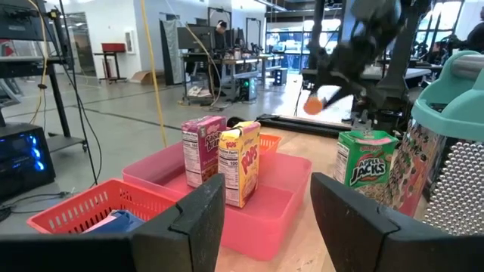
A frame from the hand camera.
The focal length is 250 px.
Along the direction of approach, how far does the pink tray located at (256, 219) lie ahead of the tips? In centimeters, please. The pink tray located at (256, 219) lies ahead of the gripper tips, along the gripper axis, by 11.9cm.
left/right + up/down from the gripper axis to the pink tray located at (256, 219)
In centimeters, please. The in-plane displacement from the gripper axis to the pink tray located at (256, 219) amounts to 0.3cm to the right and 11.4cm down.
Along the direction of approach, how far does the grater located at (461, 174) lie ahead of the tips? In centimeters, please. The grater located at (461, 174) lies ahead of the gripper tips, along the gripper axis, by 8.7cm.
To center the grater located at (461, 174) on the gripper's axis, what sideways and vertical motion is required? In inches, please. In the gripper's frame, pointing the fingers straight at the grater located at (461, 174) calls for a shift of 6.9in to the right and 1.7in down.
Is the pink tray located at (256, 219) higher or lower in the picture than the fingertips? The pink tray located at (256, 219) is lower in the picture.
